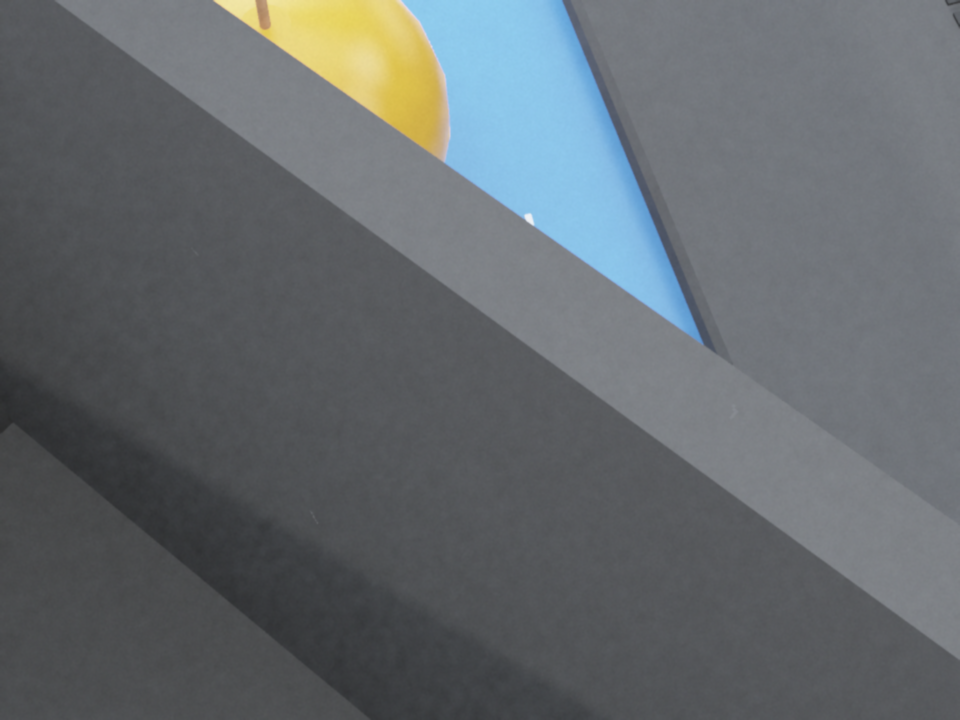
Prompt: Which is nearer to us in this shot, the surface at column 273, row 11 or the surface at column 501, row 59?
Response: The surface at column 273, row 11

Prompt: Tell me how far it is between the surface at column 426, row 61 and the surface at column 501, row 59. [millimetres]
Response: About 68 millimetres

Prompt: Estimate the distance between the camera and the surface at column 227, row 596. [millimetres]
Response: About 429 millimetres

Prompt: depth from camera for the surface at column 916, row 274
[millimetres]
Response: About 458 millimetres

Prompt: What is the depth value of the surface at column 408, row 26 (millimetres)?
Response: About 436 millimetres

